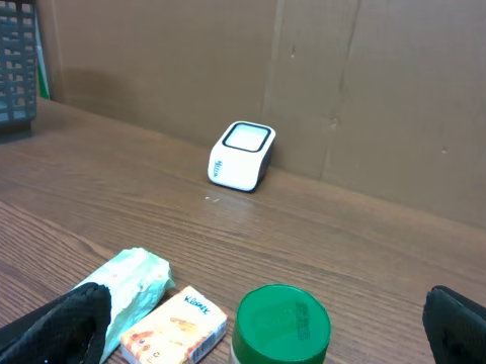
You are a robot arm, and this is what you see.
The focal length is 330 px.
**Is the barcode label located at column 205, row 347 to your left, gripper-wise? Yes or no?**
yes

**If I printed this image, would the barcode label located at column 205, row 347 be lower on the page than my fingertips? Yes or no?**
yes

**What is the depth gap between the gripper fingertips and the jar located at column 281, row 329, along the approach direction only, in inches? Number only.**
3.3

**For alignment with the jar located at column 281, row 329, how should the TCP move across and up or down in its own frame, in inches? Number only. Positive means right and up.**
(0.3, -4.2)

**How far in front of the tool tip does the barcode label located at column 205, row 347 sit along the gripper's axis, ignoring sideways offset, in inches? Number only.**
4.6

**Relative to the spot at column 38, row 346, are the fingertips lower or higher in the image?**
higher

